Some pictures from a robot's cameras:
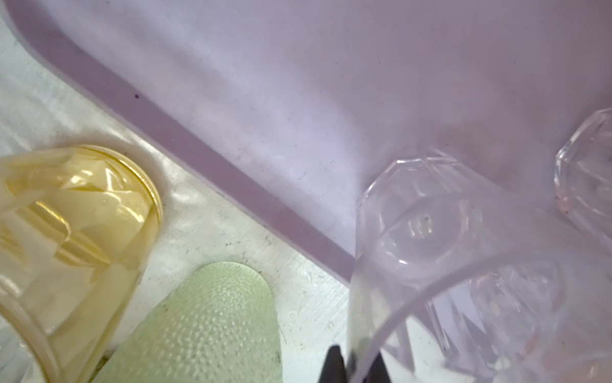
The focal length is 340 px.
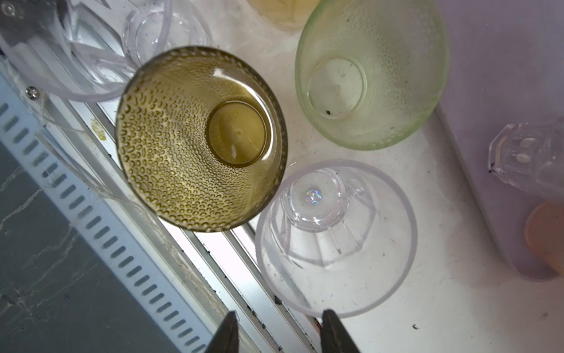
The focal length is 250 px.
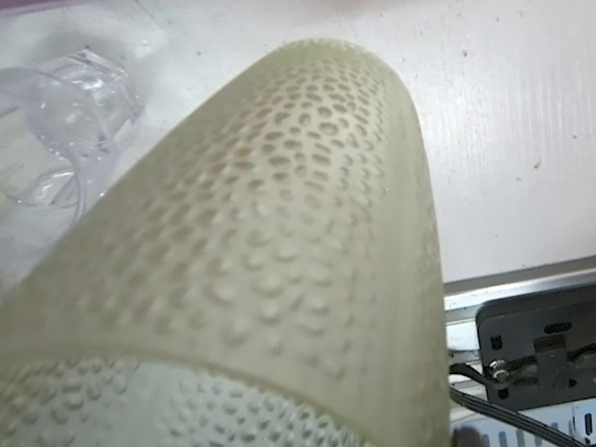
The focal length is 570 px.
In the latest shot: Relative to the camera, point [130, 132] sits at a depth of 29 cm.
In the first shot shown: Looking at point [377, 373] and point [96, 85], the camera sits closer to point [377, 373].
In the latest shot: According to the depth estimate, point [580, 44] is 23 cm from the camera.
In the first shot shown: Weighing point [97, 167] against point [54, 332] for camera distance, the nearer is point [54, 332].
